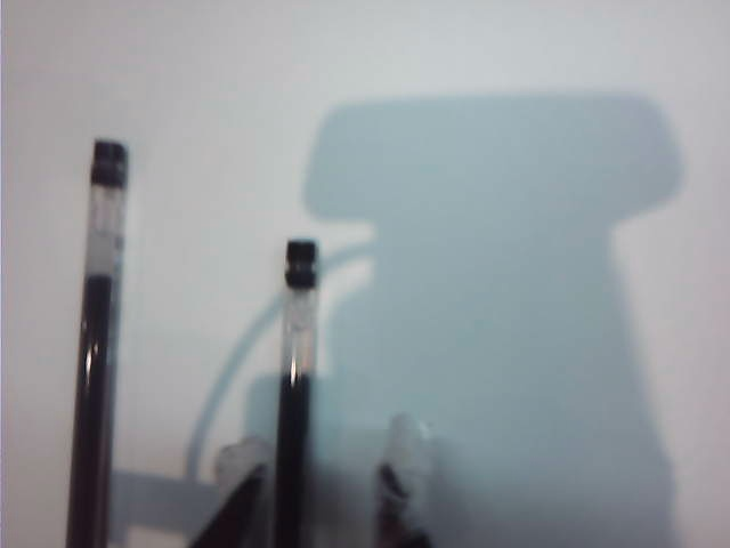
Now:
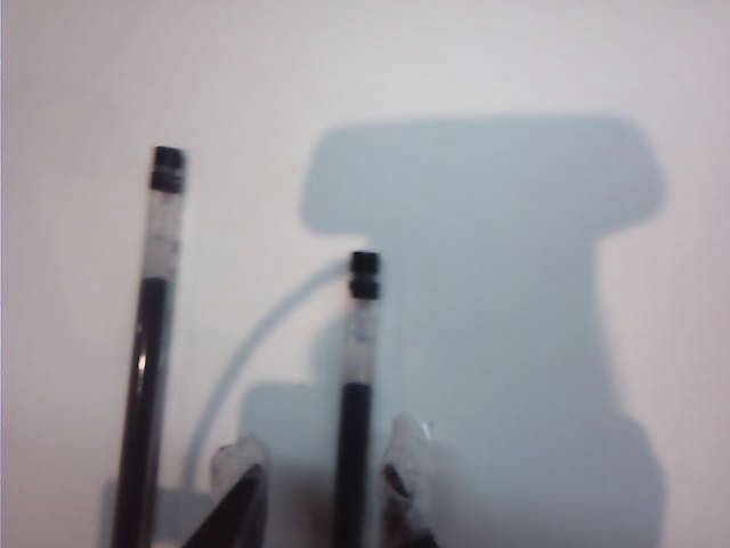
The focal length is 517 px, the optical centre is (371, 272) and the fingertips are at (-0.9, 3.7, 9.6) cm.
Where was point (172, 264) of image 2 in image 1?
[116, 260]
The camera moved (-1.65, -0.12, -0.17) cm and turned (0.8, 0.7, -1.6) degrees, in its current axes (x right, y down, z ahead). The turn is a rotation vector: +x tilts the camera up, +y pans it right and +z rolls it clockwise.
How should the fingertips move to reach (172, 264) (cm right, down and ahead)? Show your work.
In image 1: (116, 260)
Lens distortion: small
Without the rotation = (116, 260) rotated by (-0.8, -0.7, 1.6) degrees = (109, 260)
Disparity in x = 109 − 172 = -63 px
Pixels from centre = 109 − 371 = -262 px
Depth = (focal length × move right − pixels from centre × move ahead) ÷ disparity = (517 × (-1.65) − (-262) × (-0.17)) ÷ (-63) = (-853.05 − 44.54) ÷ (-63) = -897.59 ÷ (-63) = 14.2 cm
Right of the camera = (x − centre x) × depth ÷ focal length = (172 − 371) × 14.2 ÷ 517 = -5.5 cm
Down from the camera = (y − centre y) × depth ÷ focal length = (264 − 272) × 14.2 ÷ 517 = -0.2 cm
Offset = (right, down, depth) − fingertips = (-5.5, -0.2, 14.2) − (-0.9, 3.7, 9.6) = (-4.6, -3.9, 4.6) cm
Is that point where the fingertips would close? no
